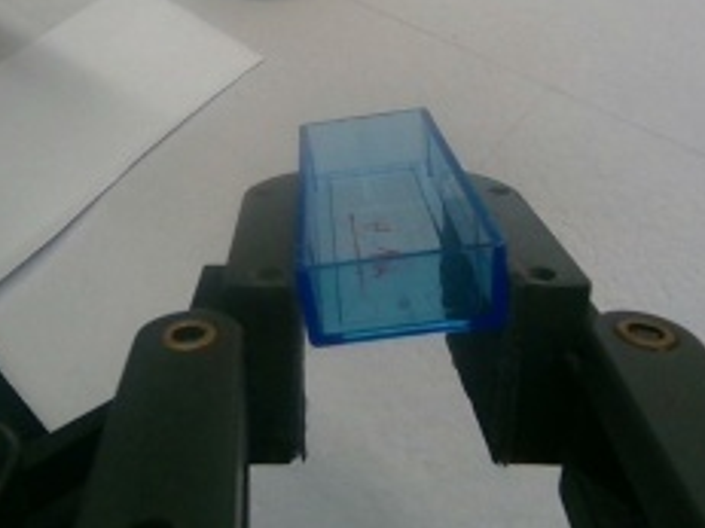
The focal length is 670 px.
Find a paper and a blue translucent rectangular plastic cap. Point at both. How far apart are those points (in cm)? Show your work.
Paper: at (1, 160), depth ≈ 26.5 cm
Blue translucent rectangular plastic cap: at (401, 257), depth ≈ 7.8 cm
Gap across the image ≈ 13.8 cm
Depth gap = 26.5 - 7.8 = 18.7 cm
Straight-line distance = √(gap across the image² + depth gap²) = √(13.8² + 18.7²) = 23.2 cm
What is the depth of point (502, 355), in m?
0.076
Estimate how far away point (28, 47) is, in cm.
30.7
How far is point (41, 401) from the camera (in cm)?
20.1
